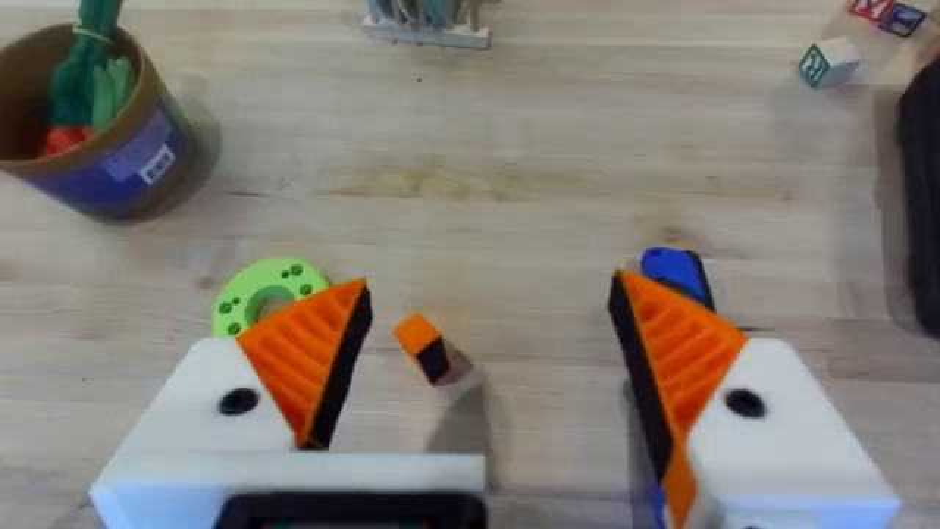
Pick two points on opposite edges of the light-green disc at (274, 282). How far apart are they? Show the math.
Real size ~ 8.0 cm
Edges: (213, 315), (310, 264)
Apparent size = sqrt((310 - 213)**2 + (315 - 264)**2) = 110 px
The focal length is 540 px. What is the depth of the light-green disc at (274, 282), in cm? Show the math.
Distance = focal length * real size / apparent size = 540 * 8.0 / 110 = 39.3 cm
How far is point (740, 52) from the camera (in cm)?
51.7
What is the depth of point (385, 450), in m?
0.373
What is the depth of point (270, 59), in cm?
53.7
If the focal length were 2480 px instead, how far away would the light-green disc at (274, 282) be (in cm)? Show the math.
Distance = focal length * real size / apparent size = 2480 * 8.0 / 110 = 180.4 cm
